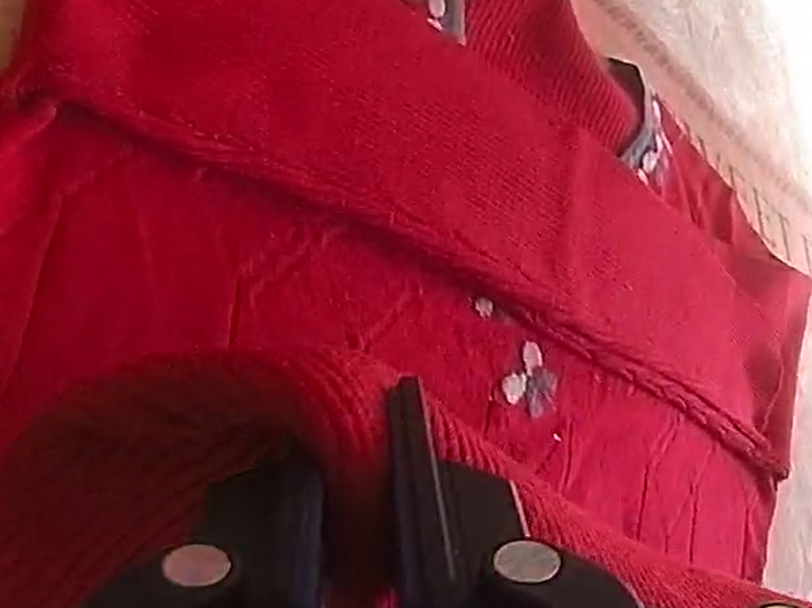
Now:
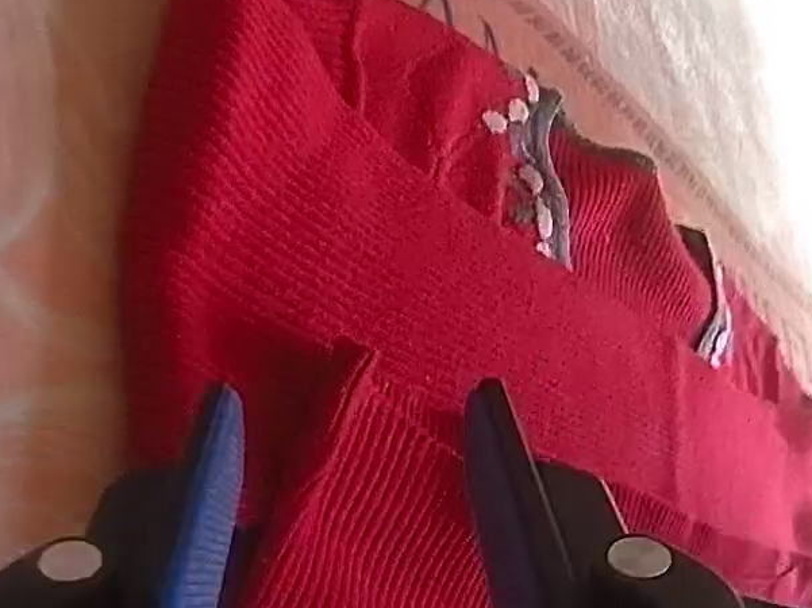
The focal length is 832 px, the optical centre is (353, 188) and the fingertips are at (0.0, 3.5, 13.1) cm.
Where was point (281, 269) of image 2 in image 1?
out of view
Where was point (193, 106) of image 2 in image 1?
out of view
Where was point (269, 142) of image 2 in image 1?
out of view
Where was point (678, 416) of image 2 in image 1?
[574, 187]
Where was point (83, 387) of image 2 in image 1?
out of view
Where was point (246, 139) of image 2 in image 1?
out of view
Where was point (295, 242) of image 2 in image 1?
out of view
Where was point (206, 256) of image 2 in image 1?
out of view
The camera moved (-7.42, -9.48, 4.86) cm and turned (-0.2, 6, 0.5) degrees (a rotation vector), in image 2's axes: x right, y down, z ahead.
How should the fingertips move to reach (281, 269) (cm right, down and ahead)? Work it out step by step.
In image 1: out of view, so can't triangulate
Depth ~ 20.7 cm
Right of the camera = (x - centre x) * depth / focal length = (281 - 353) * 20.7 / 832 = -1.8 cm
Down from the camera = (y - centre y) * depth / focal length = (269 - 188) * 20.7 / 832 = 2.0 cm
Offset = (right, down, depth) - fingertips = (-1.8, 2.0, 20.7) - (0.0, 3.5, 13.1) = (-1.8, -1.5, 7.6) cm
Between the fingers? no
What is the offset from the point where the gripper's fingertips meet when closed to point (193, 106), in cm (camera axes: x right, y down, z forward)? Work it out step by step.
In image 1: out of view, so can't triangulate
Depth ~ 19.6 cm
Right of the camera = (x - centre x) * depth / focal length = (193 - 353) * 19.6 / 832 = -3.8 cm
Down from the camera = (y - centre y) * depth / focal length = (106 - 188) * 19.6 / 832 = -1.9 cm
Offset = (right, down, depth) - fingertips = (-3.8, -1.9, 19.6) - (0.0, 3.5, 13.1) = (-3.8, -5.4, 6.5) cm
Between the fingers? no
